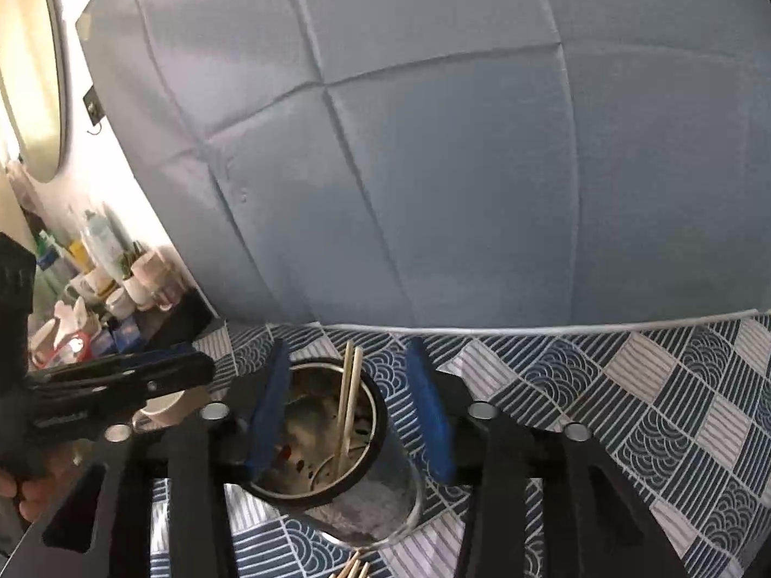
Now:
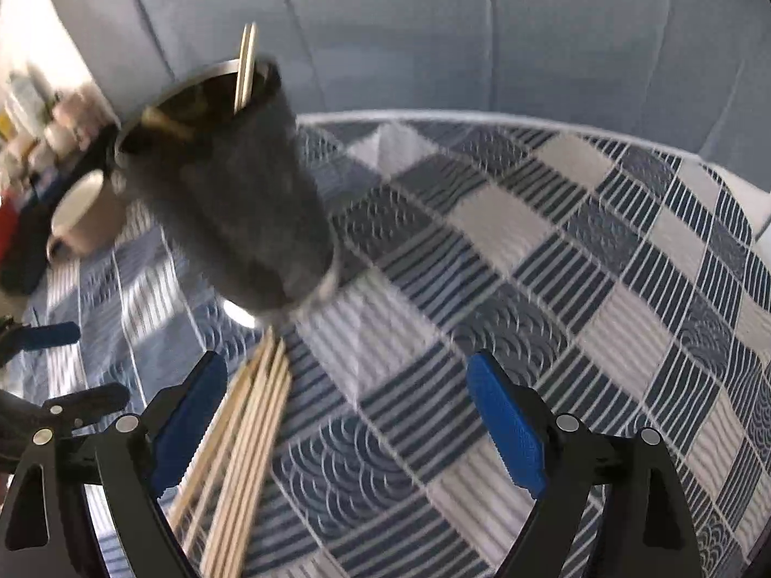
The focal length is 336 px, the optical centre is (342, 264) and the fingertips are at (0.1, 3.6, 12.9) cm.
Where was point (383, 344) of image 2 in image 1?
[449, 569]
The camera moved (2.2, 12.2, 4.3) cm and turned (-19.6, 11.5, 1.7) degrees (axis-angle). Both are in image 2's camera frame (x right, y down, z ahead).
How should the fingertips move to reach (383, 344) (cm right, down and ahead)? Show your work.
In image 1: (449, 569)
Lens distortion: too large to triangulate
Depth by eye: about 22.8 cm
Right of the camera: about 2.9 cm
Down from the camera: about 5.6 cm
Offset = (right, down, depth) - fingertips = (2.9, 5.6, 22.8) - (0.1, 3.6, 12.9) = (2.8, 2.0, 9.9) cm
Between the fingers? no
